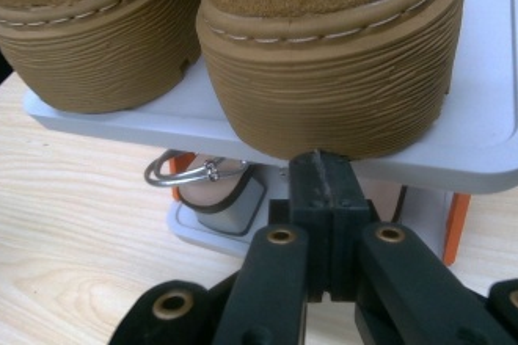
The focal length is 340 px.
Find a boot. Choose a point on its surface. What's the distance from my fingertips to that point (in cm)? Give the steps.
Where the fingertips would meet: pixel (312, 176), depth ≈ 11.2 cm
Boot: pixel (328, 41), depth ≈ 9.2 cm
Forward = object depth - fingertip depth = 9.2 - 11.2 = -2.0 cm
Right of the fingertips ≈ 0.3 cm
Down from the fingertips ≈ -3.8 cm
Straight-line distance = √(forward² + right² + down²) = √((-2.0)² + 0.3² + (-3.8)²) = 4.3 cm
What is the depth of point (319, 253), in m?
0.08
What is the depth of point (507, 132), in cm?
10.6
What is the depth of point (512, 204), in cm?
26.4
